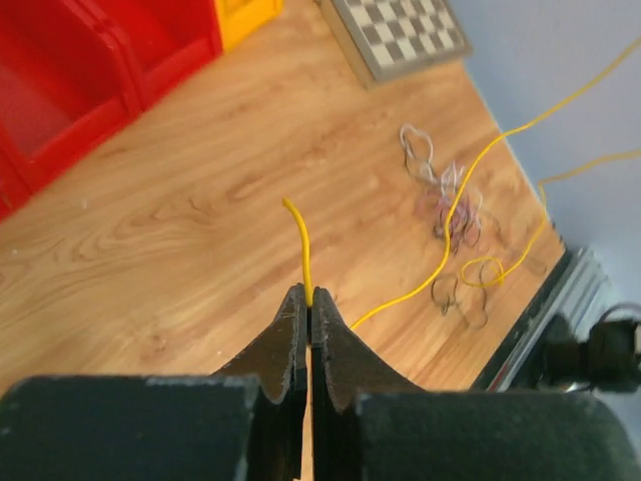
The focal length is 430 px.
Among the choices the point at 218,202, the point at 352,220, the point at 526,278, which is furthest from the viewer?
the point at 526,278

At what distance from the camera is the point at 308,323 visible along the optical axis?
10.9 cm

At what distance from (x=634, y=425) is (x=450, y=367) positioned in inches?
18.41

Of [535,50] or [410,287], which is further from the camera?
[535,50]

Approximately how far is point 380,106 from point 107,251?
0.419 metres

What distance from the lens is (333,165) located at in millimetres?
539

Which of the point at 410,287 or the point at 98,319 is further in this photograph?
the point at 410,287

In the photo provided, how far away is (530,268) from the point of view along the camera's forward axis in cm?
72.4

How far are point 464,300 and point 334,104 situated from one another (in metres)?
0.322

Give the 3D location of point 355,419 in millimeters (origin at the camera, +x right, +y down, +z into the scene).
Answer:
(3, 17, 41)

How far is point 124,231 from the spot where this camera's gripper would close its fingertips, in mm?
286

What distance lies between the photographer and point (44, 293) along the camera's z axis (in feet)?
1.090

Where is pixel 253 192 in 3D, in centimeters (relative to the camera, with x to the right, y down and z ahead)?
(-7.2, -5.1, 46.5)

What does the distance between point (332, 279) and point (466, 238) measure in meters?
0.263

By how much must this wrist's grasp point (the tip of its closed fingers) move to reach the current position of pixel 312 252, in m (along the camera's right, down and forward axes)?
(-0.005, -0.006, 0.337)

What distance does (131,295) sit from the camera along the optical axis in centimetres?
36.8

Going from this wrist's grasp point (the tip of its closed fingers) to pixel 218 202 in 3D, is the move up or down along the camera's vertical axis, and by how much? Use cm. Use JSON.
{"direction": "up", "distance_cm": 5.7}

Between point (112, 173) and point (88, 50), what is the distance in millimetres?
102

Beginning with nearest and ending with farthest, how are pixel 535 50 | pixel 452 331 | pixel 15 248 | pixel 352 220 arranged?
pixel 15 248 < pixel 352 220 < pixel 452 331 < pixel 535 50

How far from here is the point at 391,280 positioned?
54.1cm

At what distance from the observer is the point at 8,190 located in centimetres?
30.1

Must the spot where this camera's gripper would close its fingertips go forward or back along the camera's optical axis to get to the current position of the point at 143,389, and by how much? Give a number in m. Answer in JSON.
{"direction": "back", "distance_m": 0.117}

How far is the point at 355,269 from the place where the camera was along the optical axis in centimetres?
51.4

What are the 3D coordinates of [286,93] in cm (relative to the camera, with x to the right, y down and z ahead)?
(-4.1, -17.9, 52.9)

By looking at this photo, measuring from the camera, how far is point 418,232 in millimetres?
594

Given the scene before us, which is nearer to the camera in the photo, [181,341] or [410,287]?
[181,341]

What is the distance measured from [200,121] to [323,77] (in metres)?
0.198
